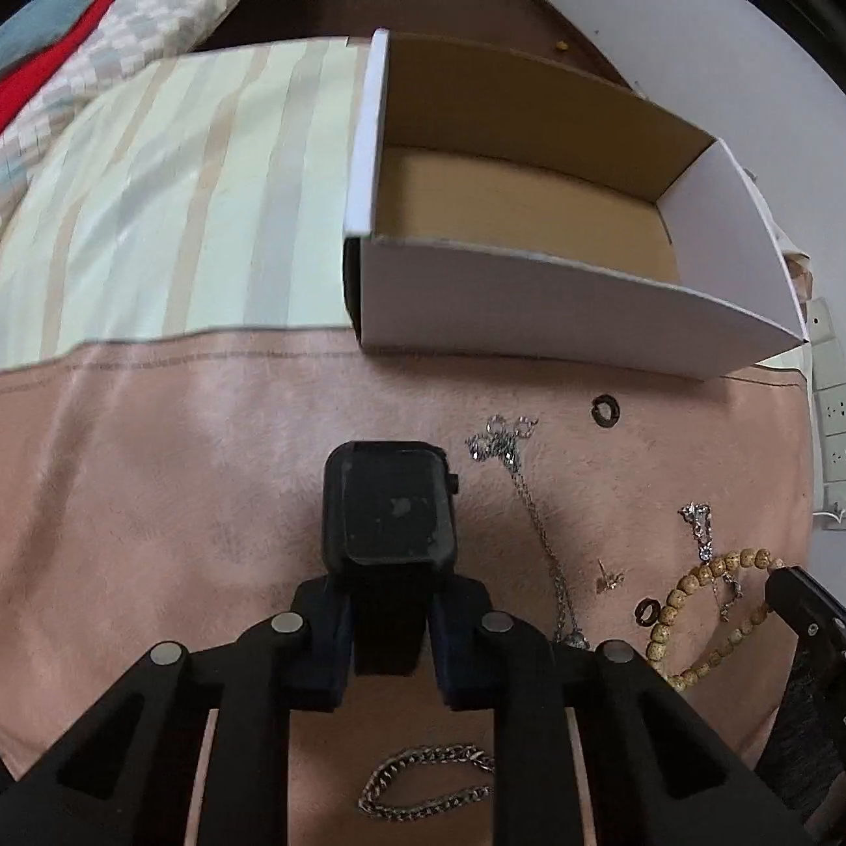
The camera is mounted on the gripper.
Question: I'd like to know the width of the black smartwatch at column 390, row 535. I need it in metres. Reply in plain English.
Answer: The true width of the black smartwatch at column 390, row 535 is 0.031 metres.

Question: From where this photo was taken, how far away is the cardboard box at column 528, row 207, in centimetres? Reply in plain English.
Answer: The cardboard box at column 528, row 207 sits 16.0 centimetres from the camera.

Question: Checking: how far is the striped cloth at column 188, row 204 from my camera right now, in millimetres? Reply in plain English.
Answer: In this image, the depth of the striped cloth at column 188, row 204 is roughly 150 millimetres.

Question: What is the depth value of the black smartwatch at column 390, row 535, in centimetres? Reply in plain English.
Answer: From where the picture was taken, the black smartwatch at column 390, row 535 is about 9.0 centimetres away.

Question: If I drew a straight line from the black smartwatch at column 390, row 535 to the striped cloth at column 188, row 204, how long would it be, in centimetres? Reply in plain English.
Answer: The estimated distance from the striped cloth at column 188, row 204 to the black smartwatch at column 390, row 535 is 17.7 centimetres.

